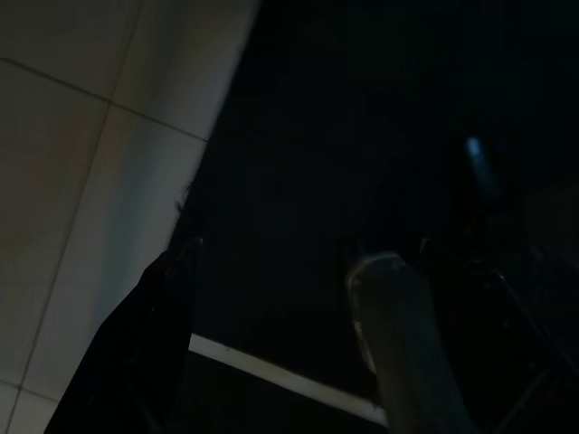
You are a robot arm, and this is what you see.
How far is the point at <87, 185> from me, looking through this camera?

26.2 inches

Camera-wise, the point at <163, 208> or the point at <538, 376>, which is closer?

the point at <538, 376>

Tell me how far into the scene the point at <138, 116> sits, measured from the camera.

24.6 inches

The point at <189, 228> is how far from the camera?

24.4 inches

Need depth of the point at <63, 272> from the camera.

27.2 inches

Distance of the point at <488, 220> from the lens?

20.4 inches

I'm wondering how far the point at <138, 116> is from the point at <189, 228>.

8.5 inches

